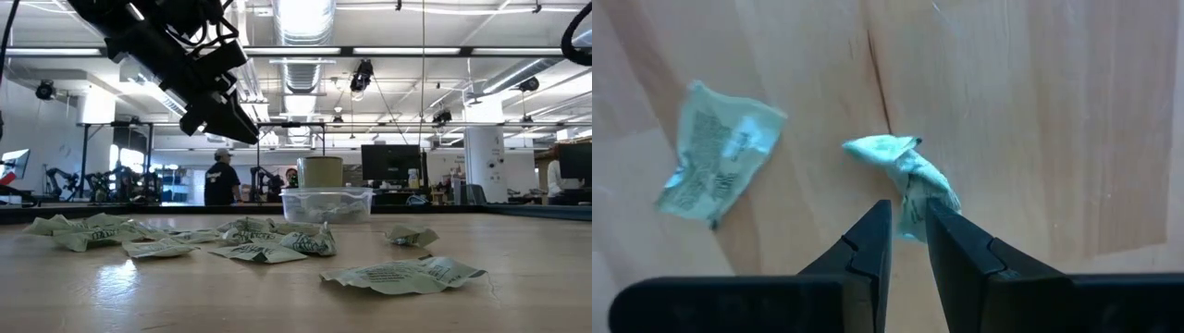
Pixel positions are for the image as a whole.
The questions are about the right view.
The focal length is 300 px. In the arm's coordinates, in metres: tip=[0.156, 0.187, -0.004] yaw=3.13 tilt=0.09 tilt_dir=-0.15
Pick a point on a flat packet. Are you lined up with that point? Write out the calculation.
Flat packet: pixel (717, 167)
Going straight down, the gripper lands at: (915, 211)
Error right in the image: about -0.072 m
Error up in the image: about 0.015 m
Image right, in the arm's axes = (cos(yaw), sin(yaw)) = (cos(3.13), sin(3.13)) = (-1.000, 0.012)
Image up, in the arm's axes = (-sin(yaw), cos(yaw)) = (-0.012, -1.000)
Move = error right * image right + error up * image up = -0.072 * (-1.000, 0.012) + 0.015 * (-0.012, -1.000) = (0.072, -0.016) m
New position = tip + move = (0.156, 0.187) + (0.072, -0.016) = (0.228, 0.171) m
Distance to move = sqrt(0.072^2 + (-0.016)^2) = 0.074 m
Lined up (within 0.02 m)? 0.074 >= 0.02, so no
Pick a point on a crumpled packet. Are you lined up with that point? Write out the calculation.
Crumpled packet: pixel (906, 171)
Going straight down, the gripper lands at: (915, 211)
Error right in the image: about -0.003 m
Error up in the image: about 0.016 m
Image right, in the arm's axes = (cos(yaw), sin(yaw)) = (cos(3.13), sin(3.13)) = (-1.000, 0.012)
Image up, in the arm's axes = (-sin(yaw), cos(yaw)) = (-0.012, -1.000)
Move = error right * image right + error up * image up = -0.003 * (-1.000, 0.012) + 0.016 * (-0.012, -1.000) = (0.003, -0.016) m
New position = tip + move = (0.156, 0.187) + (0.003, -0.016) = (0.159, 0.171) m
Distance to move = sqrt(0.003^2 + (-0.016)^2) = 0.016 m
Lined up (within 0.02 m)? 0.016 < 0.02, so yes
